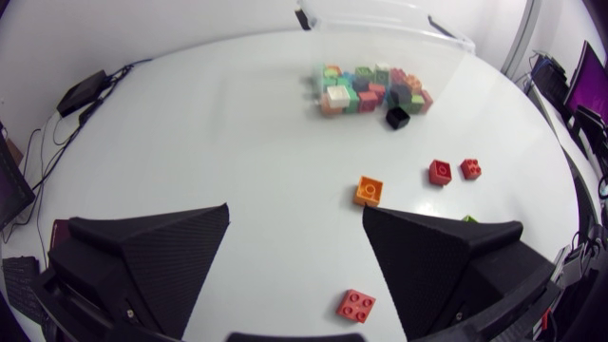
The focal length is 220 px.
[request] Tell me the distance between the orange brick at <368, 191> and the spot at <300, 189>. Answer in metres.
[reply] 0.093 m
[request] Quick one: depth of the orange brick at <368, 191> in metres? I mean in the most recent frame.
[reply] 0.271 m
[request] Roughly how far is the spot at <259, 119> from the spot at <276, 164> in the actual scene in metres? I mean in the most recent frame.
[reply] 0.099 m
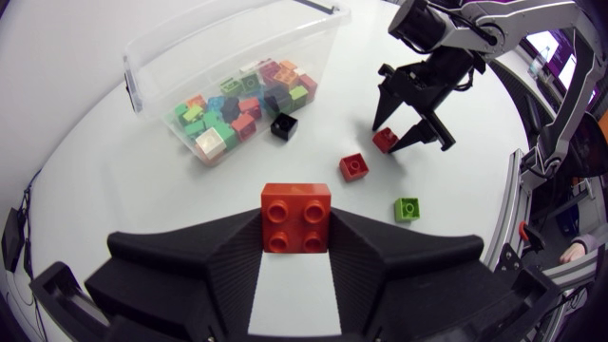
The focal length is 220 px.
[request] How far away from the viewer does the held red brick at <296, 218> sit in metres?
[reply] 0.095 m
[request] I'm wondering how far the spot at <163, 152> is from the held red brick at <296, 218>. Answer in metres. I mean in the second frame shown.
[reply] 0.323 m
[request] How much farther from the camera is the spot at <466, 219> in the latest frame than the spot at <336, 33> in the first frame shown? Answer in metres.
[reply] 0.049 m
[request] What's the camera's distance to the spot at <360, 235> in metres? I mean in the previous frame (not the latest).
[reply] 0.244 m
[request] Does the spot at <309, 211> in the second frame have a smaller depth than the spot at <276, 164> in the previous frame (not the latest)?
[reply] yes
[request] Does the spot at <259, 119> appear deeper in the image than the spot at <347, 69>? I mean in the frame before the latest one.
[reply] yes
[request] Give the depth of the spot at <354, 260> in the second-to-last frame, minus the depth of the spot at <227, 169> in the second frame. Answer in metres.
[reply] -0.085 m
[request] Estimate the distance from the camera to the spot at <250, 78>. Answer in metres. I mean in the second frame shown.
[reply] 0.227 m
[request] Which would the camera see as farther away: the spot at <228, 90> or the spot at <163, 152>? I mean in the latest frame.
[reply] the spot at <163, 152>
